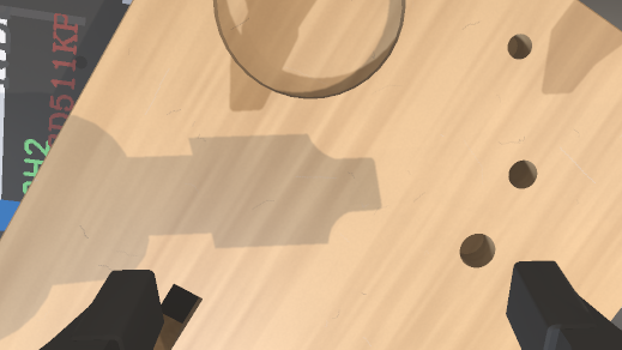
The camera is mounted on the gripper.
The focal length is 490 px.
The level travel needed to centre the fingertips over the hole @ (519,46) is 7.4 centimeters.
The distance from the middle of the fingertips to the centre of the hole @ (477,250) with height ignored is 4.7 centimeters.
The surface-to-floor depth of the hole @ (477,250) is 1.0 centimeters.
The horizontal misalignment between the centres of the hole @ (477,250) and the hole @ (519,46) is 6.2 centimeters.
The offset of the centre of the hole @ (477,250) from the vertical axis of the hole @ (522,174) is 2.7 centimeters.
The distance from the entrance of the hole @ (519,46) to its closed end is 1.0 centimeters.
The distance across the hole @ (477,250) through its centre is 1.1 centimeters.
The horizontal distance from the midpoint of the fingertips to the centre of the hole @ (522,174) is 6.0 centimeters.
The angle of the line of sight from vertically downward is 15°.
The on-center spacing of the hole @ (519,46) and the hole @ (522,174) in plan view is 3.8 centimeters.
